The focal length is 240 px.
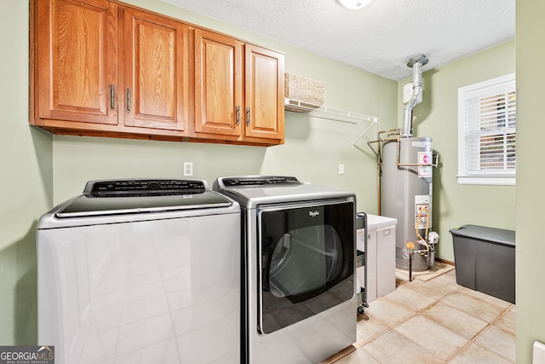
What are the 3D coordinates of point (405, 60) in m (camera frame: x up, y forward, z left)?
(1.46, 2.89, -1.60)

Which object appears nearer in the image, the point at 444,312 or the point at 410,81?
the point at 444,312

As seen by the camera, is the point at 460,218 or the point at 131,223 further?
the point at 460,218

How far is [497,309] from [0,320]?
335 centimetres

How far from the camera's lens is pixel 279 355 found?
4.50 ft

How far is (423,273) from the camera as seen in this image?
9.32ft

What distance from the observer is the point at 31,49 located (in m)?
1.27

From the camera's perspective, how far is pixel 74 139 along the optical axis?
1.64 m

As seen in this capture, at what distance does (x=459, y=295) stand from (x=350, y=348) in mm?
1453

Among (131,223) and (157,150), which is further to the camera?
(157,150)

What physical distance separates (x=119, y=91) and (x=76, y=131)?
1.34ft

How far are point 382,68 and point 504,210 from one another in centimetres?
213

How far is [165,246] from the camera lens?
1.08 meters

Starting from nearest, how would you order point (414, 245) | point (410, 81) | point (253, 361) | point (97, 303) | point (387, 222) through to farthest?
point (97, 303), point (253, 361), point (387, 222), point (414, 245), point (410, 81)

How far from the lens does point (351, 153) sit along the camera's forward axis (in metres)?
3.04

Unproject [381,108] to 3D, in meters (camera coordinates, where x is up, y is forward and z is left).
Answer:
(1.01, 3.32, -1.51)

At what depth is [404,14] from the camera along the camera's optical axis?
2064 mm

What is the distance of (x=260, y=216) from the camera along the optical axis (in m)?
1.29

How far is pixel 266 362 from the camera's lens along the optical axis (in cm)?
133

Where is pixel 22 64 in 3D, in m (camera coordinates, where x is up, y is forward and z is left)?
(0.59, 1.20, 1.25)

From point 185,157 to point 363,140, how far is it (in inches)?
89.5

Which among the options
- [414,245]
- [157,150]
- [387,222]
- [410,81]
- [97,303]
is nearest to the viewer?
[97,303]

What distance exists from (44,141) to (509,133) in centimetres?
407
